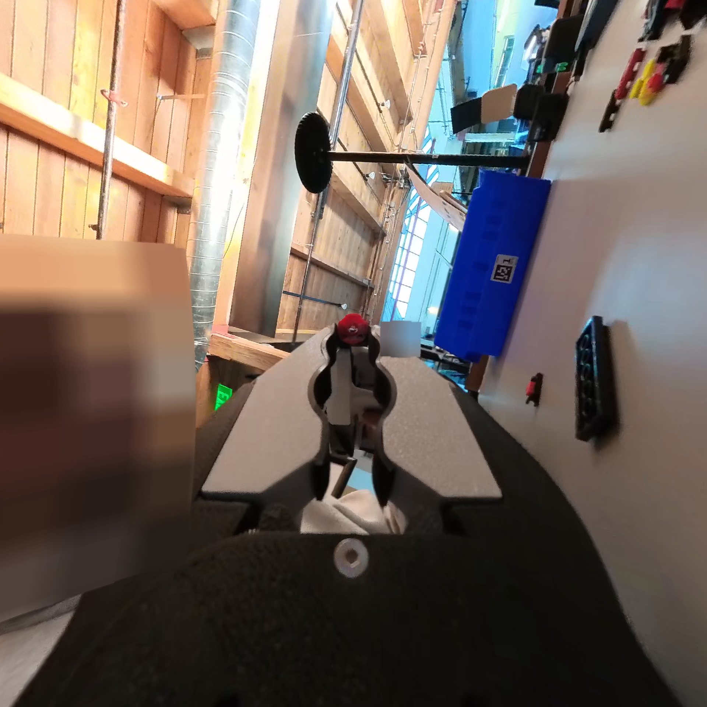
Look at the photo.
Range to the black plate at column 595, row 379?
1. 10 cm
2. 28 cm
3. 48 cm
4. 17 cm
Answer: 1
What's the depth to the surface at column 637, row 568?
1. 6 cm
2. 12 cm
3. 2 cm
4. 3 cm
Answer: 1
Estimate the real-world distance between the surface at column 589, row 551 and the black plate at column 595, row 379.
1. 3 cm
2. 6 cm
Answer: 2
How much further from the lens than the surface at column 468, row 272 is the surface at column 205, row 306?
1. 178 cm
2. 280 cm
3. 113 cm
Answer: 1
